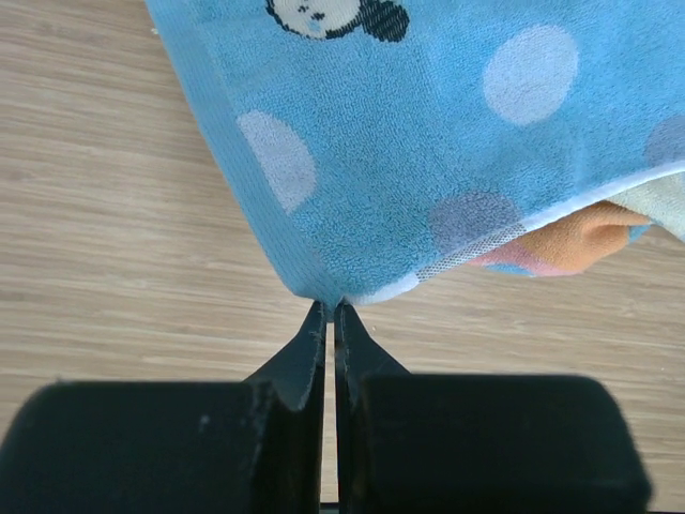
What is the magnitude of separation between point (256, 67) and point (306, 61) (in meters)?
0.02

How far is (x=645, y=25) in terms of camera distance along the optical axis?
0.19 m

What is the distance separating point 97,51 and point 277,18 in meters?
0.08

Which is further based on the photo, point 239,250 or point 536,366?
point 536,366

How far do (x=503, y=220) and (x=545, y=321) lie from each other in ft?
0.44

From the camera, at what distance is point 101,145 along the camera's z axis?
0.20 meters

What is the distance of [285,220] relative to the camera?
16.7cm

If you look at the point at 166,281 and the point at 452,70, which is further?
the point at 166,281

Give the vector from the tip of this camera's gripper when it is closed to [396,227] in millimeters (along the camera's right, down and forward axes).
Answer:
(25, -31, 21)

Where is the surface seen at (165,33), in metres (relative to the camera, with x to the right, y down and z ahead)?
(-0.075, -0.095, 0.175)

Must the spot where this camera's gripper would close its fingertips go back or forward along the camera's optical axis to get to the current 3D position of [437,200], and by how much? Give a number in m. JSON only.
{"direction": "forward", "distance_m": 0.026}

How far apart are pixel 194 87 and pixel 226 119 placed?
0.02 metres

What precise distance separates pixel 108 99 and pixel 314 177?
11.0 cm

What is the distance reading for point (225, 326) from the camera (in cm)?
24.9

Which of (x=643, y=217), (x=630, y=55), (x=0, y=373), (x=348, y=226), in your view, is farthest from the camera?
(x=0, y=373)

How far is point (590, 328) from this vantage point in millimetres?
281

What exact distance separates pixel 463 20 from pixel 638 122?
0.309 feet

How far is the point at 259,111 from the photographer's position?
175 millimetres

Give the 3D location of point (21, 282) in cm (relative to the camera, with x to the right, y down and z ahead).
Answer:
(-17.4, 1.2, 22.5)

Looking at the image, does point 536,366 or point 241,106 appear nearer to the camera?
point 241,106

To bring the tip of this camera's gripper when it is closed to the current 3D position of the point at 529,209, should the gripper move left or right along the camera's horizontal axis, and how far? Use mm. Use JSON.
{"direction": "right", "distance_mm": 81}

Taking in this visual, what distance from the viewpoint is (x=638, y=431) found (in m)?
0.33

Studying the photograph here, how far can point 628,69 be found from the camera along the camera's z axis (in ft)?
0.63

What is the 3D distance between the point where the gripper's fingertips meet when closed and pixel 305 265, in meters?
0.02

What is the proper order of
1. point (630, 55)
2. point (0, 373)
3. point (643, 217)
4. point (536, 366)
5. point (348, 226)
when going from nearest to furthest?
point (348, 226) < point (630, 55) < point (643, 217) < point (0, 373) < point (536, 366)

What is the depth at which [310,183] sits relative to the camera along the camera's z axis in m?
0.17

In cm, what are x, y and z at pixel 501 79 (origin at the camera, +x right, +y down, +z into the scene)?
(7.1, -8.1, 18.8)
